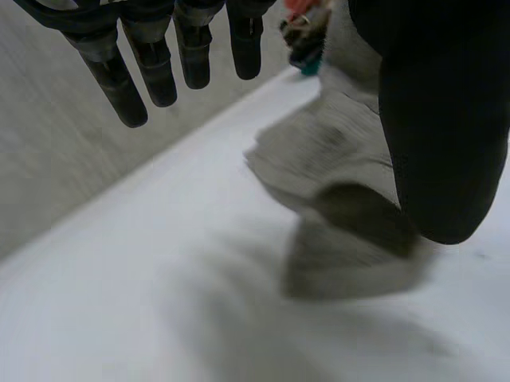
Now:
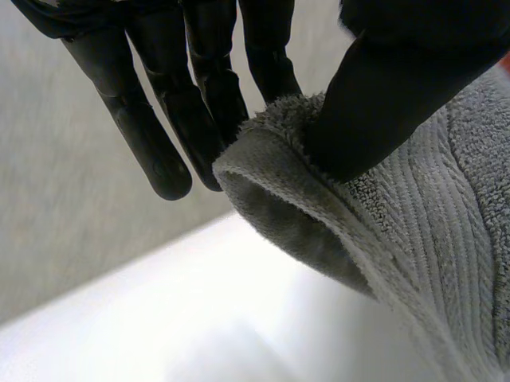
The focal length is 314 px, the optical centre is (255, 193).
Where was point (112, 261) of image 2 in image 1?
[25, 233]
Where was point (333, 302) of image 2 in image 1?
[257, 192]
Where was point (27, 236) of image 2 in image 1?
out of view
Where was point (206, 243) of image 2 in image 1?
[128, 189]
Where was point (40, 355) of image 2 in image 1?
out of view
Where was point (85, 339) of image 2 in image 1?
out of view
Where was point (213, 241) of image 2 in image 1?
[136, 185]
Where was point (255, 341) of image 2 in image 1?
[182, 246]
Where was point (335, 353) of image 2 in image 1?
[261, 230]
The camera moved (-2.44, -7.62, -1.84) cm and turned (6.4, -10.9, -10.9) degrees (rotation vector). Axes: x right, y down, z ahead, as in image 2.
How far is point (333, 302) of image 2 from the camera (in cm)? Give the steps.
Same point in image 1: (257, 192)
Lens distortion: small
Corrected for the turn = (257, 192) rotated by (-6.4, 10.9, 10.9) degrees = (314, 234)
Disparity in y = 234 - 302 = -68 px
Pixels from centre = 234 - 193 = 41 px
Depth = (focal length * move down - pixels from centre * move ahead) / disparity = (314 * (-7.62) - 41 * (-1.84)) / (-68) = (-2392.68 - (-75.44)) / (-68) = -2317.24 / (-68) = 34.1 cm
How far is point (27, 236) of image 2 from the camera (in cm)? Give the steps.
Same point in image 1: out of view, so can't triangulate
Estimated depth ~ 60.8 cm
